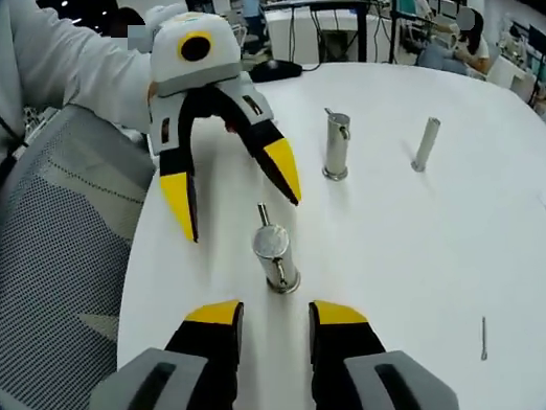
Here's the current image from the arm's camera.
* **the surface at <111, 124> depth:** 226 mm
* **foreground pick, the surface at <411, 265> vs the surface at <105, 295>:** The surface at <411, 265>
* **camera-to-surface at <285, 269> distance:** 120 mm
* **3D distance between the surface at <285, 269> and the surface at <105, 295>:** 241 mm
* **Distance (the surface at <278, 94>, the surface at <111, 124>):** 269 mm
